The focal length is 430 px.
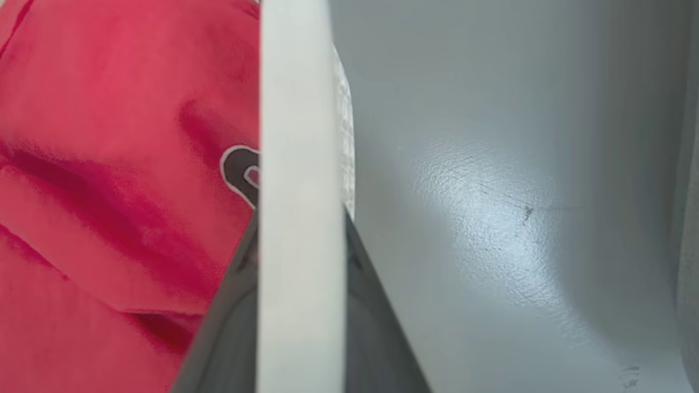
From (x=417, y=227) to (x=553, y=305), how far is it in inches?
4.76

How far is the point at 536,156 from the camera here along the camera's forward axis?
0.37 m

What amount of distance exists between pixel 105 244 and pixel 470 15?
33.8 cm

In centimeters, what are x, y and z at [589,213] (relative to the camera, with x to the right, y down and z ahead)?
(18.6, 1.2, 36.9)

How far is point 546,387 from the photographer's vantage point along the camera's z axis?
381 mm

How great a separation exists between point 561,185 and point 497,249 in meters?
0.07

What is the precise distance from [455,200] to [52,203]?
305 mm

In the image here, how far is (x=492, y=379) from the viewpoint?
1.265 feet

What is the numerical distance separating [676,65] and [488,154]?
0.489 feet

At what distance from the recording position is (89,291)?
165 millimetres

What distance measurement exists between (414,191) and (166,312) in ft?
0.85

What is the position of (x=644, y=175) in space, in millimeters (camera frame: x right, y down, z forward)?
(224, -17, 361)

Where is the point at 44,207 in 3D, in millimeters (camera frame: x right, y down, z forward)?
(-128, 5, 163)

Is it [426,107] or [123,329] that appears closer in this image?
[123,329]

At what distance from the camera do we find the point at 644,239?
0.36 m

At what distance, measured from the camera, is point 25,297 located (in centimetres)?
16.8

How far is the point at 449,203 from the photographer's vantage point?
1.259ft

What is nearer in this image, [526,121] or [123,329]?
[123,329]

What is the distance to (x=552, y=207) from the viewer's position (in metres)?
0.37

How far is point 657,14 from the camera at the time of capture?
1.159ft
